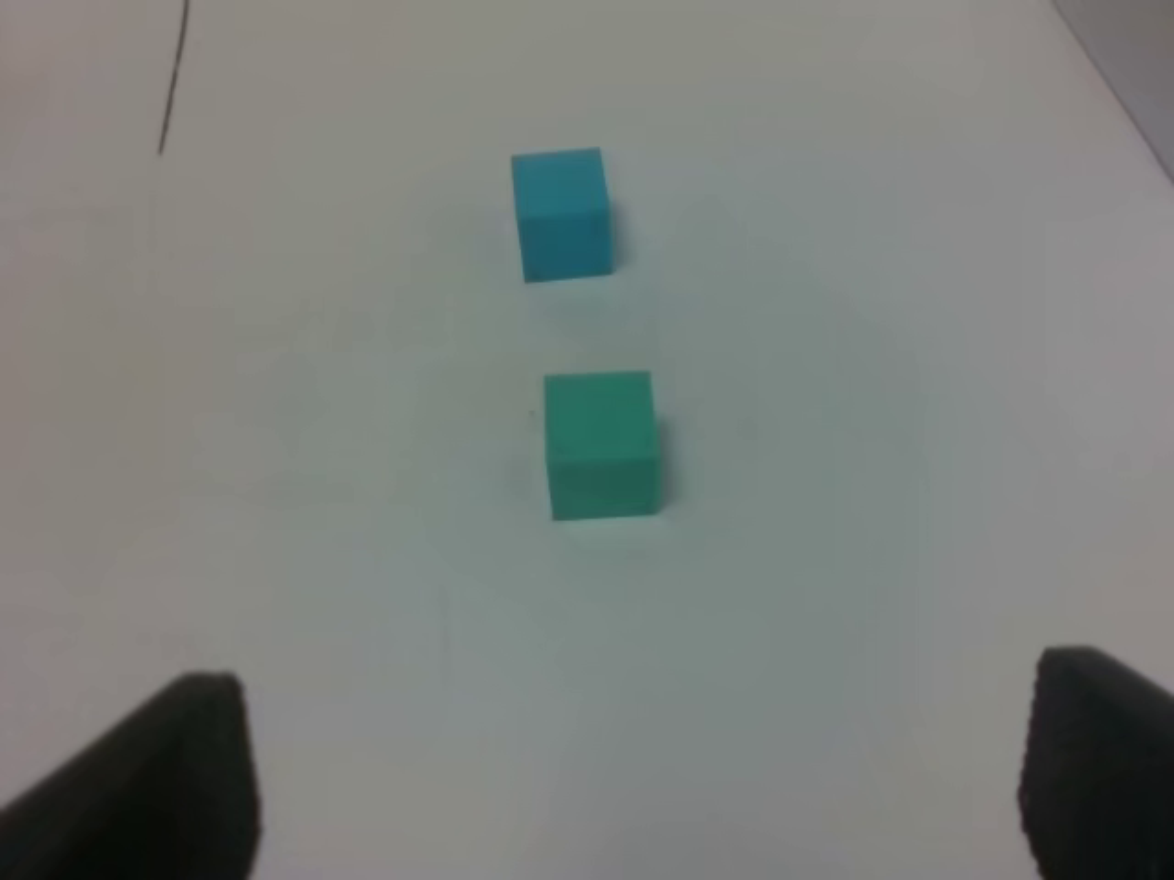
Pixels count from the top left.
Q1. The blue cube located at (560, 187) less wide than 8 centimeters? Return a boolean.
A1. True

Q2. The green cube located at (600, 417) less wide than 7 centimeters? Return a boolean.
A2. True

Q3. Which one's further back, the green cube located at (600, 417) or the blue cube located at (560, 187)?
A3. The blue cube

